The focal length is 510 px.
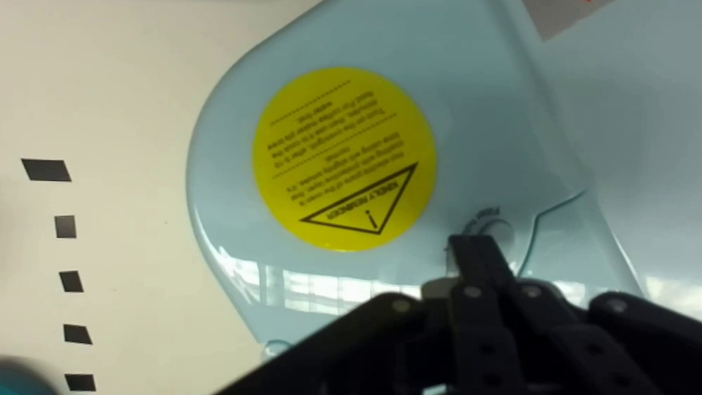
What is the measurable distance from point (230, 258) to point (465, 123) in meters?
0.10

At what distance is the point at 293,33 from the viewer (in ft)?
0.58

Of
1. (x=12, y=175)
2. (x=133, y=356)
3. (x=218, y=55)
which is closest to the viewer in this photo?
(x=218, y=55)

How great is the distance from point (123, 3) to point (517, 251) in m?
0.34

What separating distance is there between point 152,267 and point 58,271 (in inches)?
3.34

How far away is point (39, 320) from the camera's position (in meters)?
0.47

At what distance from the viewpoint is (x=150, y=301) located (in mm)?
447

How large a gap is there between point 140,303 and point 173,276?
4.1 cm

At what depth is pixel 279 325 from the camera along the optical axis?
0.676 feet

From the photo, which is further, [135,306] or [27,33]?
[135,306]

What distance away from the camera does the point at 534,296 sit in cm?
12.4

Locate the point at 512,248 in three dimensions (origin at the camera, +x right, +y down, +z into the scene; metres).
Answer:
(0.058, 0.018, 0.181)

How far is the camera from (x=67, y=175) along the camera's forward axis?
42.6cm

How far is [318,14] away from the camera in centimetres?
17.1

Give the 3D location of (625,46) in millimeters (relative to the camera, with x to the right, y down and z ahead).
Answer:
(87, -48, 161)

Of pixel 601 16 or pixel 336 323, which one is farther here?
pixel 601 16

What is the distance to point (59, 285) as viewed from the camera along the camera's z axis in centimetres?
45.5

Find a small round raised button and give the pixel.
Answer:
(501, 232)
